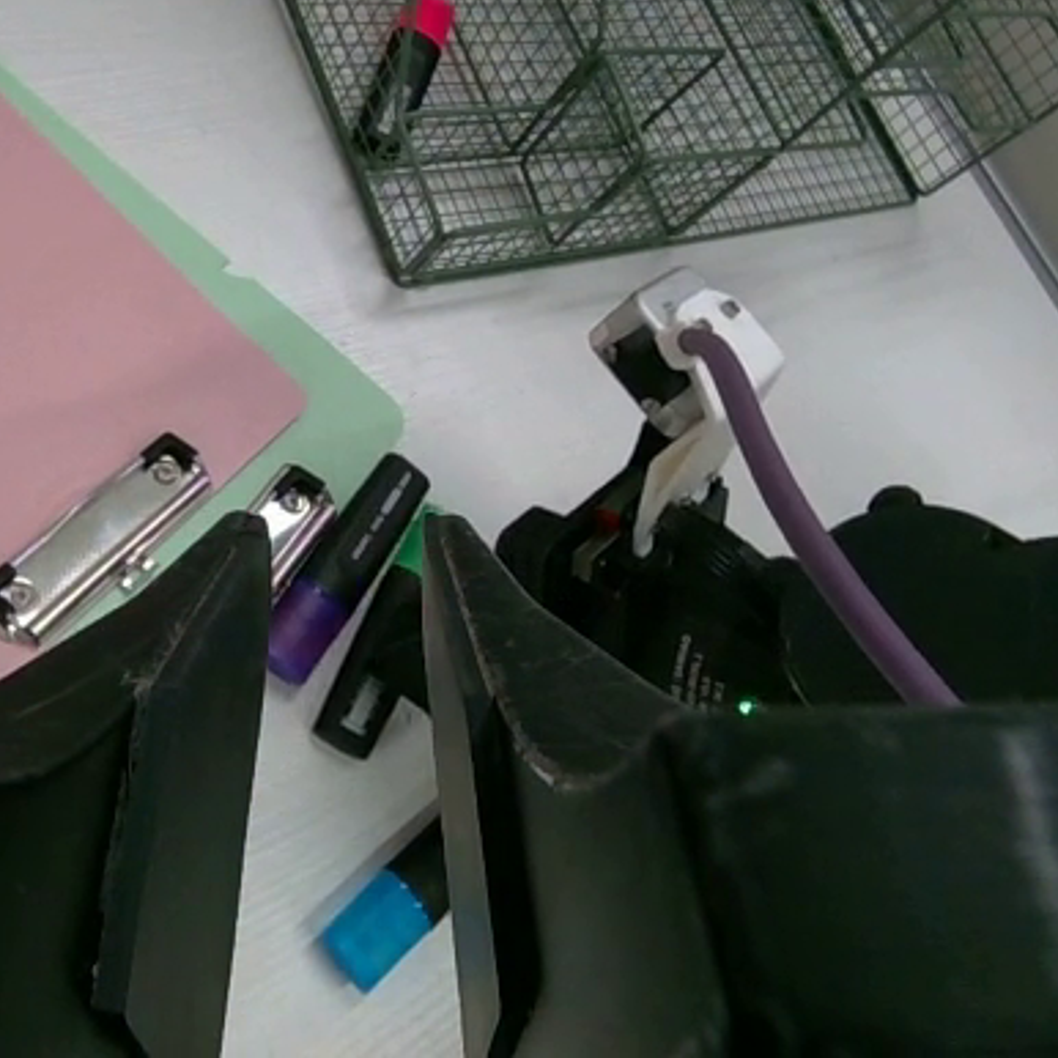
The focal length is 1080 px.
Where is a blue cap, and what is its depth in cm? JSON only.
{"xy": [374, 933], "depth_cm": 36.9}
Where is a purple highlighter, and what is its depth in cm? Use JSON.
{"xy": [343, 566], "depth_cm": 41.6}
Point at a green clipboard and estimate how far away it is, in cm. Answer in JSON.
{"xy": [352, 420], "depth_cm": 45.9}
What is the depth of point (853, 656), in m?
0.235
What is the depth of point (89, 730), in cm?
7.4
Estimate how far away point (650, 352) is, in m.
0.306
